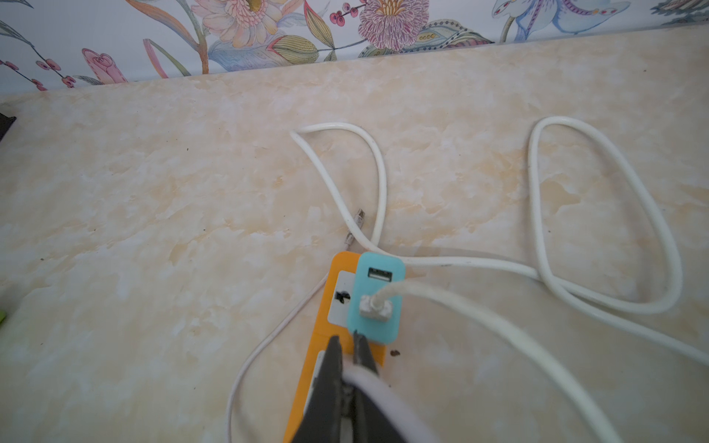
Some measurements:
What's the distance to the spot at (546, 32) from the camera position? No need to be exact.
~35cm
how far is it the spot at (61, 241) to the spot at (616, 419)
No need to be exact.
~48cm
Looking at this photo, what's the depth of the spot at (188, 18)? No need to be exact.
~33cm
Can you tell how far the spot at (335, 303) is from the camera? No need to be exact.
~15cm
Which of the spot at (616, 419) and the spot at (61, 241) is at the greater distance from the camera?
the spot at (61, 241)
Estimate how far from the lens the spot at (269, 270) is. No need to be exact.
~22cm
